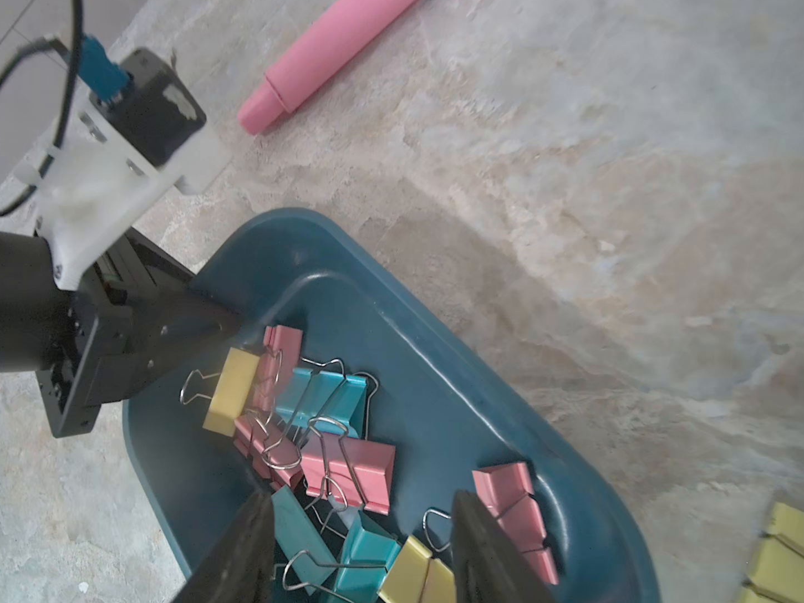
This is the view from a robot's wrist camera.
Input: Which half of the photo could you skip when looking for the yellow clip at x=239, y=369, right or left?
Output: right
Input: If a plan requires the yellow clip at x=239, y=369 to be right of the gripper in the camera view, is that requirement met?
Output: no
